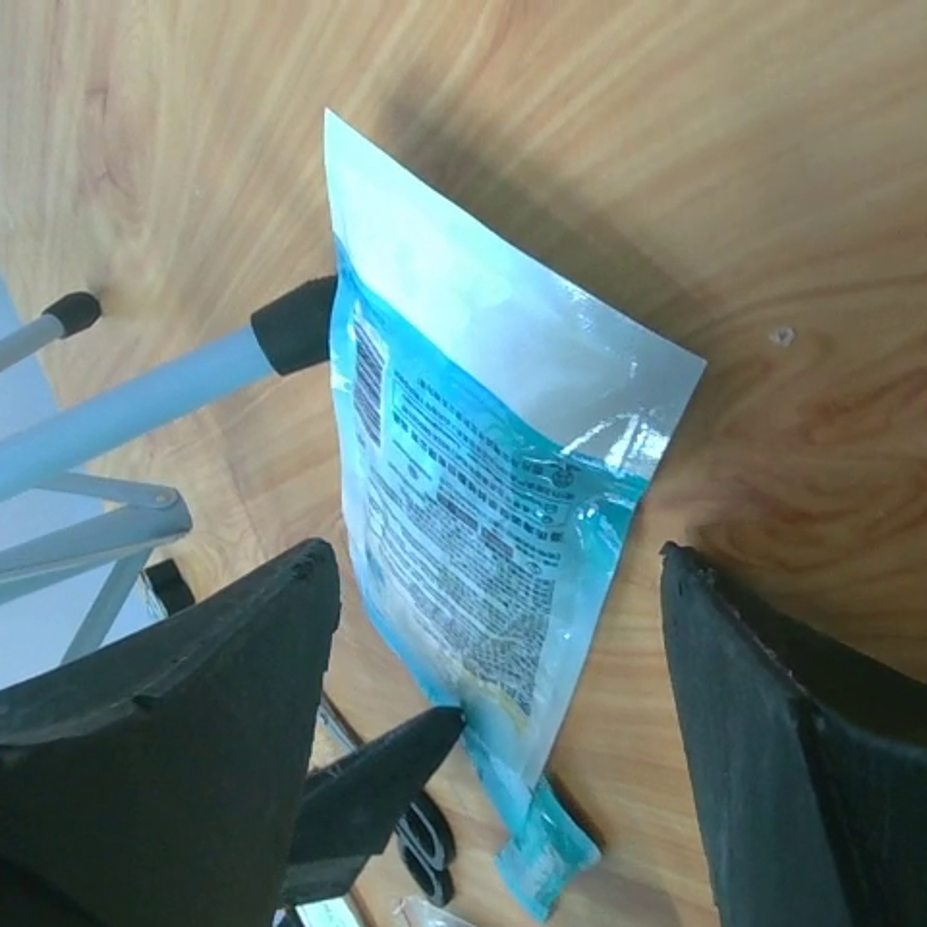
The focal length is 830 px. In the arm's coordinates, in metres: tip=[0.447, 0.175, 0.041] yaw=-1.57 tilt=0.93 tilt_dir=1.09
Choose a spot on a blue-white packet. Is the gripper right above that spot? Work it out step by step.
Blue-white packet: at (512, 394)
Spot straight below the gripper: (579, 522)
Gap right in the image ≈ -0.012 m
Gap up in the image ≈ 0.024 m
Image right, in the arm's axes = (cos(yaw), sin(yaw)) = (cos(-1.57), sin(-1.57)) = (0.001, -1.000)
Image up, in the arm's axes = (-sin(yaw), cos(yaw)) = (1.000, 0.001)
Move = gap right · image right + gap up · image up = -0.012 · (0.001, -1.000) + 0.024 · (1.000, 0.001) = (0.024, 0.012) m
Goal = tip + move = (0.447, 0.175) + (0.024, 0.012) = (0.471, 0.187) m
Distance to move = √(0.024² + 0.012²) = 0.027 m
Lined up (within 0.02 m)? 0.027 ≥ 0.02, so no
